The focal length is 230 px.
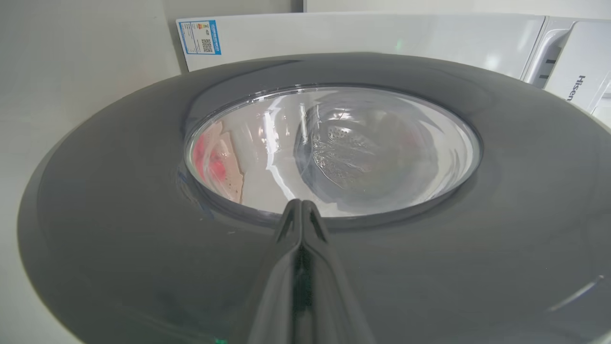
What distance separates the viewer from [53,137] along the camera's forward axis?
1.143ft
